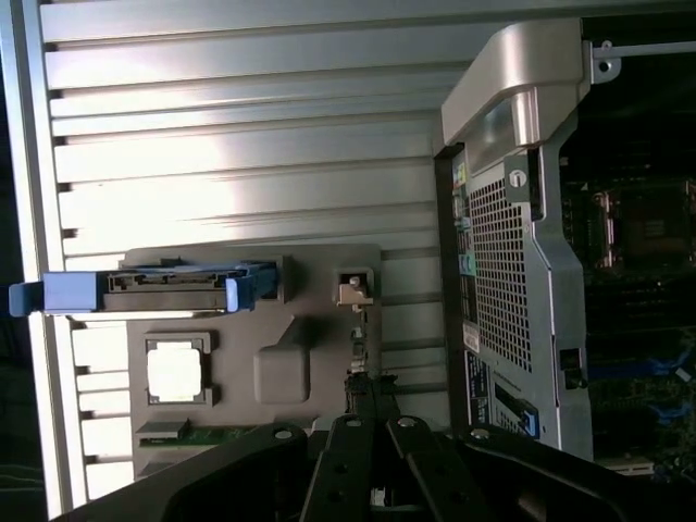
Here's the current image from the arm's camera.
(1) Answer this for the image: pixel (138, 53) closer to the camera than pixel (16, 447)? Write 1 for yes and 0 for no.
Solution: 1
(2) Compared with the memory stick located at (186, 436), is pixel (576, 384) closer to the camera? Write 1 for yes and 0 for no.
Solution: 1
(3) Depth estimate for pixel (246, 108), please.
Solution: 367 mm.
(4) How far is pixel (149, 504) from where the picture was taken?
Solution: 75 mm.
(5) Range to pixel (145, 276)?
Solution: 219 mm.
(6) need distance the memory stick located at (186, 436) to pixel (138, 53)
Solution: 328 mm.
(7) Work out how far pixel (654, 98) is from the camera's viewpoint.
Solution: 314 mm.
